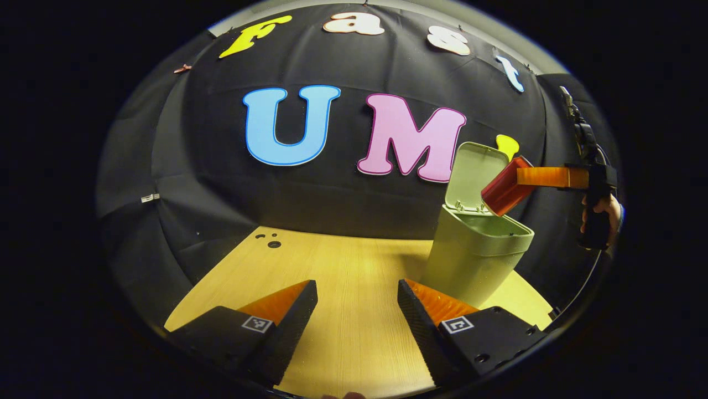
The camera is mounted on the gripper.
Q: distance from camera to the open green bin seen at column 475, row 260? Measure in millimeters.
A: Looks like 279mm.
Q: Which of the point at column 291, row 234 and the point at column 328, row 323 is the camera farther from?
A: The point at column 291, row 234 is more distant.
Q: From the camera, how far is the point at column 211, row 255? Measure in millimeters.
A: Around 570mm.
